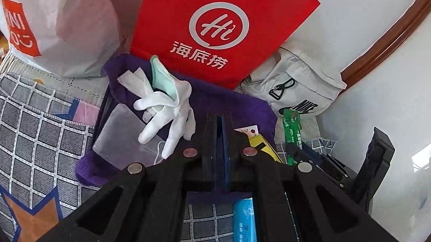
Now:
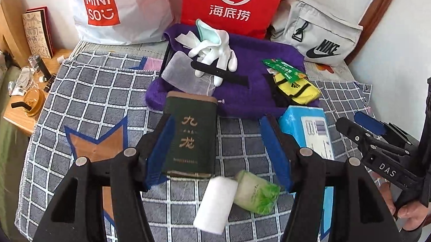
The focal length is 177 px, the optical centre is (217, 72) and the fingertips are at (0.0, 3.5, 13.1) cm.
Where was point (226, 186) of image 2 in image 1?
out of view
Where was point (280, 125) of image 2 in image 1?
[235, 212]
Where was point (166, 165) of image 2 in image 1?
out of view
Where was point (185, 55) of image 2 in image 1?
[129, 110]
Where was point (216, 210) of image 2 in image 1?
out of view
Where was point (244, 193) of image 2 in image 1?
out of view
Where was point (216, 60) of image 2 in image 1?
[170, 123]
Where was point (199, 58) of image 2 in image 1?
[146, 114]
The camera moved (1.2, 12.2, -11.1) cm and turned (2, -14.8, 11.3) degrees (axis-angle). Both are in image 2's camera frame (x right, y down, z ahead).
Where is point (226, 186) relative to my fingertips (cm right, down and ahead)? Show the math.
In image 1: out of view, so can't triangulate
Depth ~ 18.2 cm
Right of the camera ~ 1.0 cm
Down from the camera ~ 13.8 cm
From the fingertips = (right, down, depth) - fingertips = (1.0, 13.8, 18.2) - (0.0, 3.5, 13.1) = (1.0, 10.3, 5.1) cm
Is that point where the fingertips would close? no
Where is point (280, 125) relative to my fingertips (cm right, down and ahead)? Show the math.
In image 1: (235, 212)
Lens distortion: too large to triangulate
Depth ~ 32.1 cm
Right of the camera ~ 12.3 cm
Down from the camera ~ 10.5 cm
From the fingertips = (right, down, depth) - fingertips = (12.3, 10.5, 32.1) - (0.0, 3.5, 13.1) = (12.3, 7.0, 19.0) cm
Is that point where the fingertips would close? no
